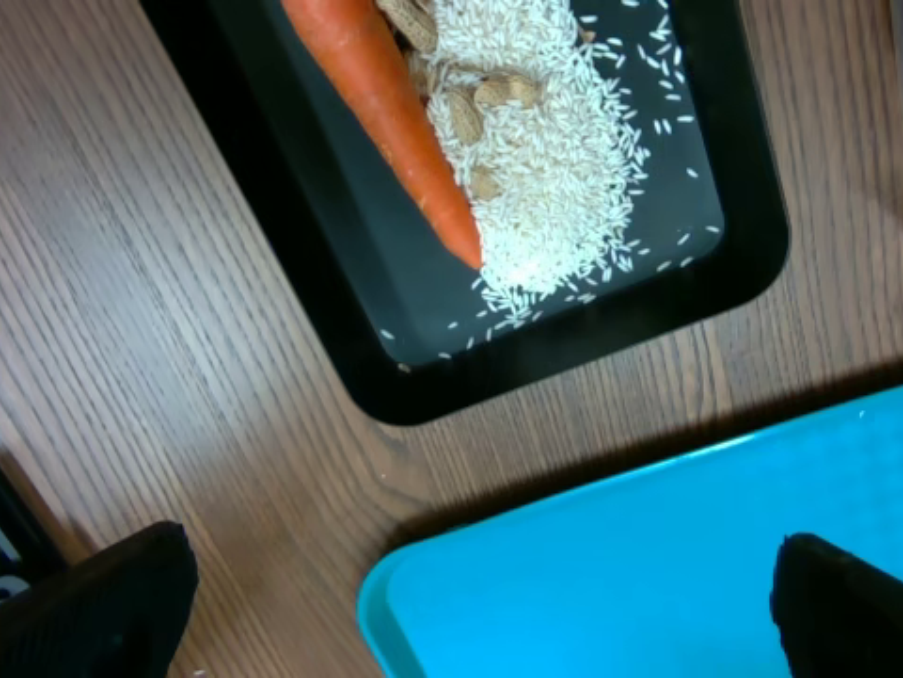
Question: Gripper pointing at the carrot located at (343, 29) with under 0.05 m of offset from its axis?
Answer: no

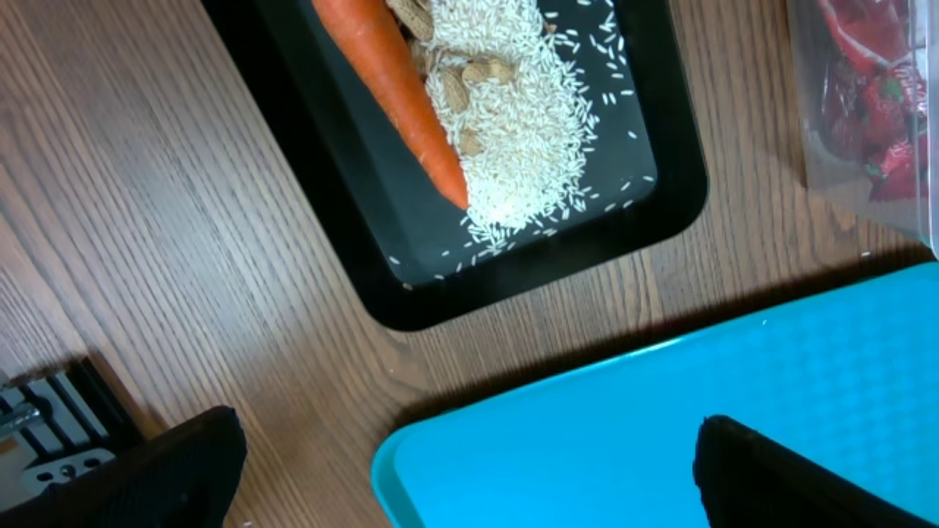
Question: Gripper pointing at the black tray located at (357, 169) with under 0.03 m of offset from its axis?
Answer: no

